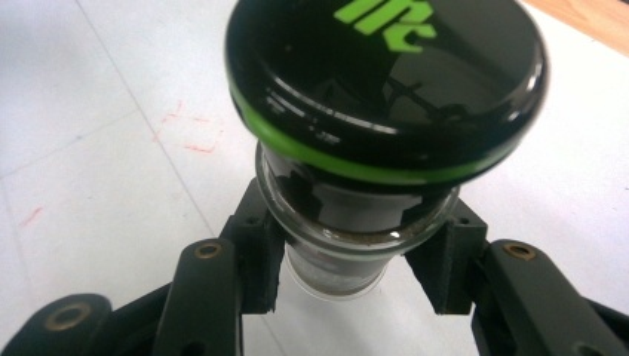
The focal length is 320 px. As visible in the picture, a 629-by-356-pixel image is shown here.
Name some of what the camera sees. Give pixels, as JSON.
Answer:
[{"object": "glass jar", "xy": [349, 252]}, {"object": "black lid", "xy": [386, 82]}]

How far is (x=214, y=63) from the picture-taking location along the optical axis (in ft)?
0.79

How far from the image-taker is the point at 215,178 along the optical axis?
193mm

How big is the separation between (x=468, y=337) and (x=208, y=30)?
273 millimetres

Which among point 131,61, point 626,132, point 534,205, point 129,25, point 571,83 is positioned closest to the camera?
point 534,205

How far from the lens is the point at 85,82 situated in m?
0.24

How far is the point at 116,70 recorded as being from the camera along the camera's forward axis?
242 mm

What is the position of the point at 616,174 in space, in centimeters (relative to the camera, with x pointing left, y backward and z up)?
(-17.3, -18.4, 0.2)

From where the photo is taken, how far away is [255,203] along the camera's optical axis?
0.08 metres

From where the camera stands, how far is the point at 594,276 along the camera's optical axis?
0.517ft

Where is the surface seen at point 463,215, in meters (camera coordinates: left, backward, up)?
(-0.036, -0.078, -0.009)

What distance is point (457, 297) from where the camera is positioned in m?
0.07

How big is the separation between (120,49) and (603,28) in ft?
1.27

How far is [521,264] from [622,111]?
8.62 inches

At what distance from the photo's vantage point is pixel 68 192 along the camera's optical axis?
193mm

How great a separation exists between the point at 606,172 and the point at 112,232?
283mm

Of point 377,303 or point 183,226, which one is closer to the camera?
point 377,303

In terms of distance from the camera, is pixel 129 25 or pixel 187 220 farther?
pixel 129 25
